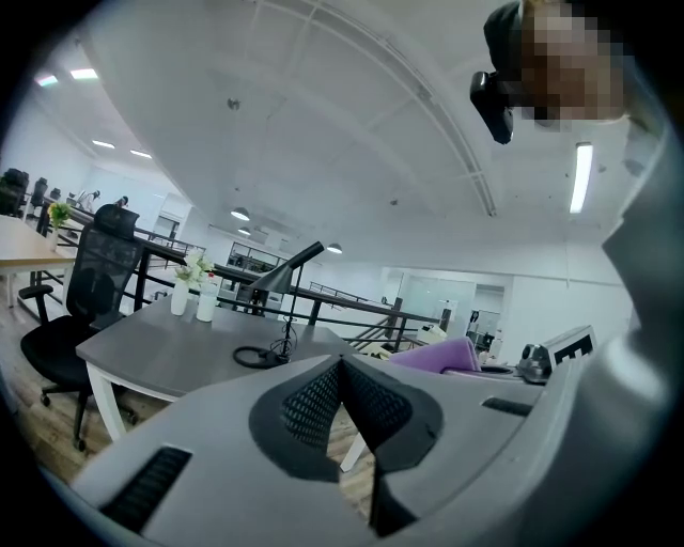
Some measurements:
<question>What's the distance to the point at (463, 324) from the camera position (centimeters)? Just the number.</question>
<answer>404.2</answer>
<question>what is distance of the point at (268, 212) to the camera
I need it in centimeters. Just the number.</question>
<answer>506.4</answer>
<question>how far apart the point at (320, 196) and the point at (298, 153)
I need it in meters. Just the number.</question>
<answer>1.375</answer>
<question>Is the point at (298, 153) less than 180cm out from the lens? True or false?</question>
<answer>False</answer>
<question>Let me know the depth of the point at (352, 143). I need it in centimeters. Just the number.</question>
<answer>237.7</answer>
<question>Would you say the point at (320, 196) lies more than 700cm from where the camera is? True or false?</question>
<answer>False</answer>
